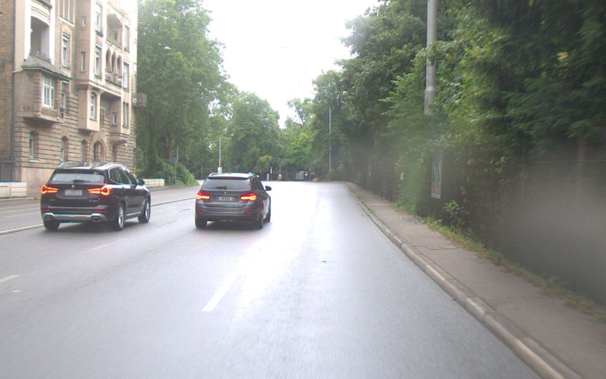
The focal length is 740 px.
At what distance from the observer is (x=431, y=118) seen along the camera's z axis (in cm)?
2336

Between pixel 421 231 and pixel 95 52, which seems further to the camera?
pixel 95 52

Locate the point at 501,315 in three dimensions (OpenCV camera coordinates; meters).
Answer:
(2.02, 1.22, 7.49)

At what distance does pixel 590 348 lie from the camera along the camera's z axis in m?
5.97

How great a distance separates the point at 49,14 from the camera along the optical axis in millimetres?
52010

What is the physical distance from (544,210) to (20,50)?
4472 centimetres

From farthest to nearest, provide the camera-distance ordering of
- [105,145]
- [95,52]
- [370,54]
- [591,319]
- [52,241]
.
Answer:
[105,145] → [95,52] → [370,54] → [52,241] → [591,319]

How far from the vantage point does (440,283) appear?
34.5 ft

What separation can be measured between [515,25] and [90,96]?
53.6 meters

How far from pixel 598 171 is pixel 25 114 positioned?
45464 millimetres

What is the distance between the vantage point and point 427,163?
2070cm

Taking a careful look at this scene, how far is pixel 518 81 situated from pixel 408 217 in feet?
38.7

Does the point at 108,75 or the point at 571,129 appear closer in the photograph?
the point at 571,129

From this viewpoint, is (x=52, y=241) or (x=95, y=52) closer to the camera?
(x=52, y=241)

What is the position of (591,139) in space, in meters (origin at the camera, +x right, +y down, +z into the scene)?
(3.26, -0.54, 8.18)

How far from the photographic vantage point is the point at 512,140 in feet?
35.6

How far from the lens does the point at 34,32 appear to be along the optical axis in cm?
5306

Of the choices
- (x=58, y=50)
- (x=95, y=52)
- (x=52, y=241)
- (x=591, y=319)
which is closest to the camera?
(x=591, y=319)

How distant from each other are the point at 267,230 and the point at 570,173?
10.6 m

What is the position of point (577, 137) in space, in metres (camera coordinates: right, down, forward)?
(3.25, -0.58, 8.61)

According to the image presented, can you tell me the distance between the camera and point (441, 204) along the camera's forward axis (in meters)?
19.1

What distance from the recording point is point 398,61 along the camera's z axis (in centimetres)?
3788

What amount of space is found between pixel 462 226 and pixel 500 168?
3698mm
